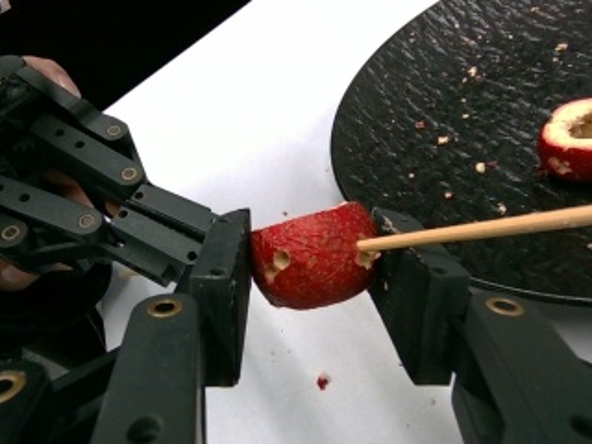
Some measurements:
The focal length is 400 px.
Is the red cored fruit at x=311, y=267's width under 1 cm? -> No.
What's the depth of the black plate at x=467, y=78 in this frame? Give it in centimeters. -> 20 cm.
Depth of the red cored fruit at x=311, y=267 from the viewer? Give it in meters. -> 0.09 m.
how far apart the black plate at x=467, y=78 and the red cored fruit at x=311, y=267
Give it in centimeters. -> 17 cm.
